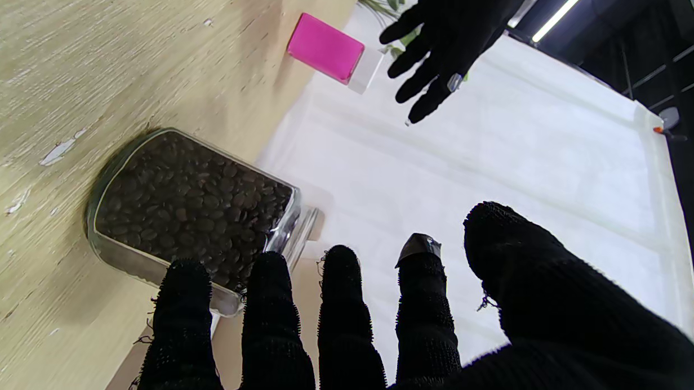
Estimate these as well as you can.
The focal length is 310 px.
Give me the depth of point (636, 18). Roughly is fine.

3.01 m

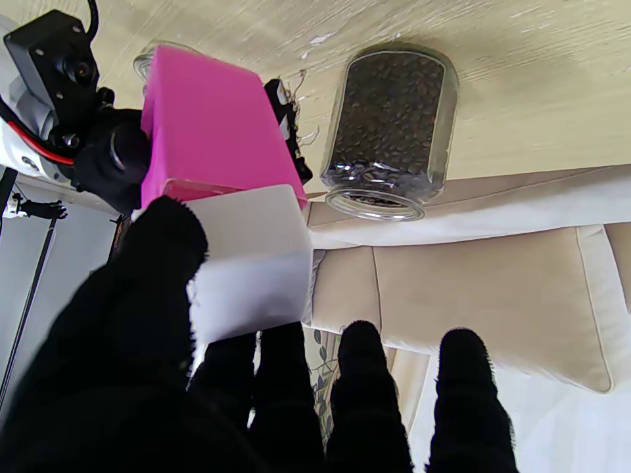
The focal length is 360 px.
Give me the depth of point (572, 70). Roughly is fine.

0.32 m

